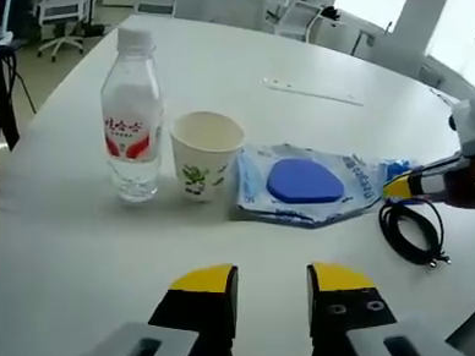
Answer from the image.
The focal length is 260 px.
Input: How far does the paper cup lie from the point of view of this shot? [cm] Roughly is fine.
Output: It's 28 centimeters away.
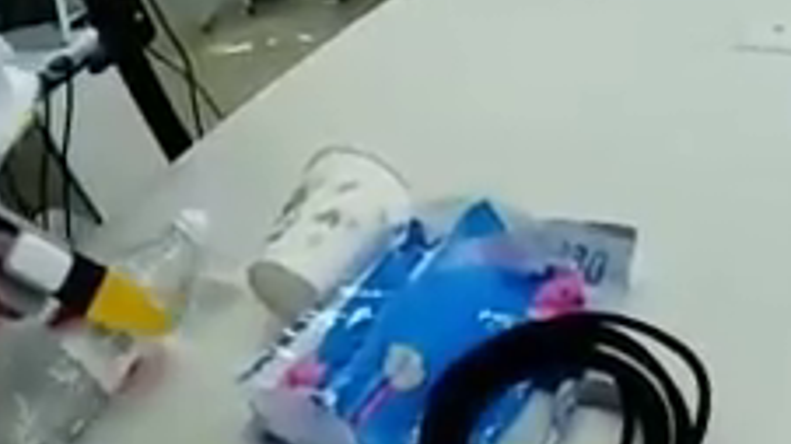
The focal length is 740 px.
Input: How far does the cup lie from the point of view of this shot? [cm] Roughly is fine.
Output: It's 37 centimeters away.
